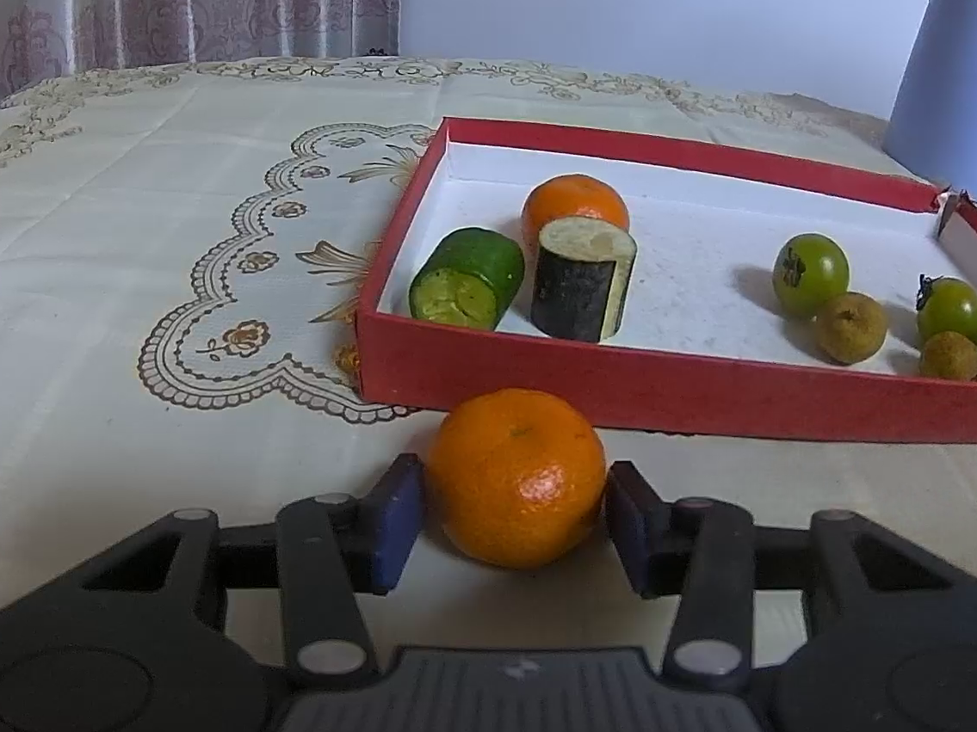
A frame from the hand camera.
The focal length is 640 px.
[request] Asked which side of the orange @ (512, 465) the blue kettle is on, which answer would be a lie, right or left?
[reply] left
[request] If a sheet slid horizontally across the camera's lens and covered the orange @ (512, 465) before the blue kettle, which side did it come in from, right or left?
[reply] left
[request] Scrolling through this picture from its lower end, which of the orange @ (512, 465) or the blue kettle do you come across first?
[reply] the orange
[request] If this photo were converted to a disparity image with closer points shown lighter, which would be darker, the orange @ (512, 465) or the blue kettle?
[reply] the blue kettle
